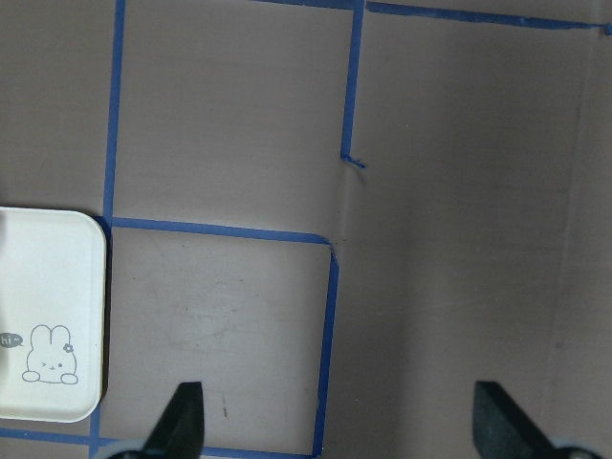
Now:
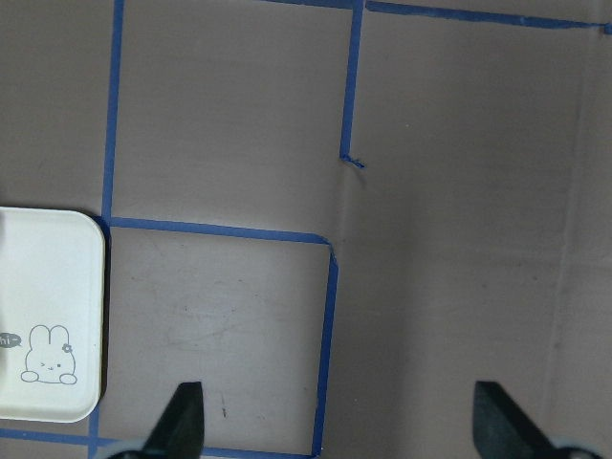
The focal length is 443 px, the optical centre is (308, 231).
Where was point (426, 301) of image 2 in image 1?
[426, 301]
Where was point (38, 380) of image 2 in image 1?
[39, 379]
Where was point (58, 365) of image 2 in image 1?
[60, 365]
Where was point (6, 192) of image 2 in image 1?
[7, 192]
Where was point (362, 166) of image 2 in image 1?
[363, 167]
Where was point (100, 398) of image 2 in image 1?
[101, 398]
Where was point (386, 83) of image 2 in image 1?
[387, 84]
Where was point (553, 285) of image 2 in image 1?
[553, 285]
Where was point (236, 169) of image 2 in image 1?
[237, 170]
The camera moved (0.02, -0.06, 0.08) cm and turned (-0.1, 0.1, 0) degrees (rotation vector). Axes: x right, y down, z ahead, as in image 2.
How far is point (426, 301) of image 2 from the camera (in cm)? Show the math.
Same point in image 1: (426, 301)
Lens distortion: small
Without the rotation = (426, 301) rotated by (0.1, -0.1, 0) degrees = (425, 300)
Parallax in x = 425 - 426 = -1 px, too small to triangulate
Estimated depth: about 46.9 cm
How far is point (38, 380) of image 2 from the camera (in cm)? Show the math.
Same point in image 1: (39, 379)
Lens distortion: small
Without the rotation = (39, 379) rotated by (0.1, -0.1, 0) degrees = (38, 378)
Parallax in y = 378 - 380 = -2 px, too small to triangulate
Estimated depth: about 47.2 cm
